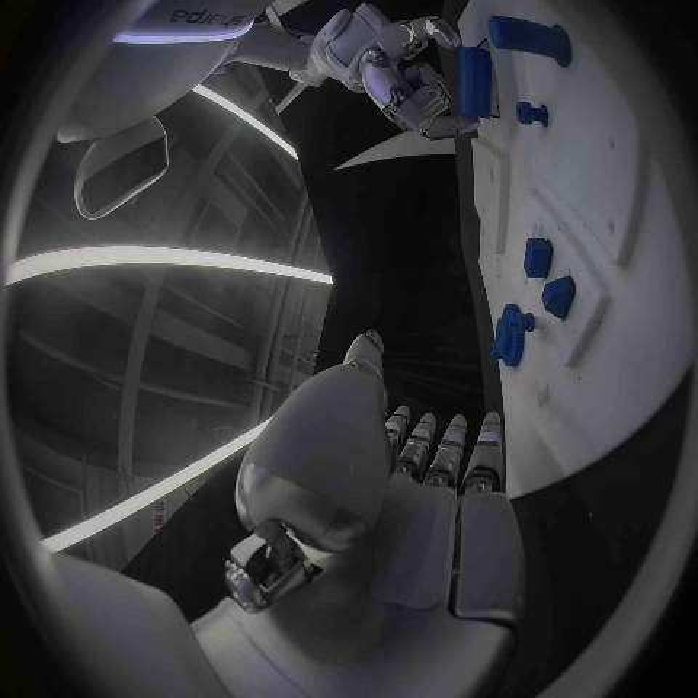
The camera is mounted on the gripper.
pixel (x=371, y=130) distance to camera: 81 cm
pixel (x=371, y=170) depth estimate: 99 cm
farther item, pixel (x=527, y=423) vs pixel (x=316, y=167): Pixel (x=316, y=167)
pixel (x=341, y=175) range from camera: 108 cm
